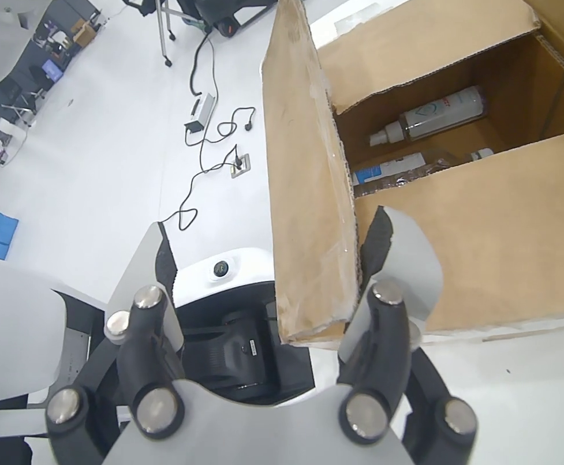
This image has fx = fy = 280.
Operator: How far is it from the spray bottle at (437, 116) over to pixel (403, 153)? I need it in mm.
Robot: 60 millimetres
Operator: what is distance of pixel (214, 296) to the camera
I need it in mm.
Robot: 750 millimetres
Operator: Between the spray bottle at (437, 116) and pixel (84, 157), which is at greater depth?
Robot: pixel (84, 157)
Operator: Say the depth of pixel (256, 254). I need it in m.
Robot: 0.712 metres
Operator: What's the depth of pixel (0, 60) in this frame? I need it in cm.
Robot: 25.2 centimetres
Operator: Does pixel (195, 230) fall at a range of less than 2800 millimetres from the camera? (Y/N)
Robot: Y
